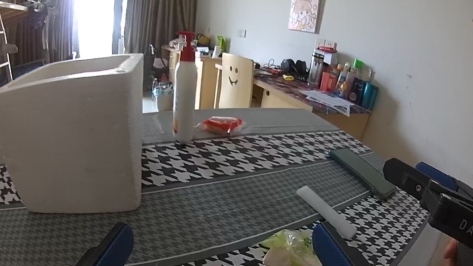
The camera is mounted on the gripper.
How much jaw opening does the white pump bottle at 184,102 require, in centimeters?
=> 4 centimeters
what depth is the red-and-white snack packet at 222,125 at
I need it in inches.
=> 17 inches
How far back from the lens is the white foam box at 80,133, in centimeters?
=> 17 centimeters
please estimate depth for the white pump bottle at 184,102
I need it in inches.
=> 14 inches
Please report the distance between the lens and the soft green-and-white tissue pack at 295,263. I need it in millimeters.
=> 189 millimeters
